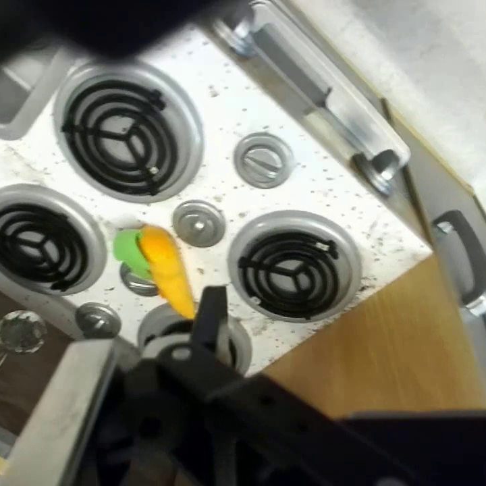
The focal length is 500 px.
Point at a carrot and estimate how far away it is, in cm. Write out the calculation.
Pixel: (166, 270)
Endpoints: (148, 283), (179, 247)
Apparent span = √((179 − 148)² + (283 − 247)²) = 48 px
Physical span ≈ 4.7 cm
Distance from the camera = focal length × physical span / apparent span = 500 × 4.7 / 48 = 49.0 cm
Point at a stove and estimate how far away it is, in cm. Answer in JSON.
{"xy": [313, 182], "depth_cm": 44.8}
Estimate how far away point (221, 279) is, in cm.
51.6
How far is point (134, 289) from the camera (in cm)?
52.5
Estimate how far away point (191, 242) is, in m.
0.487
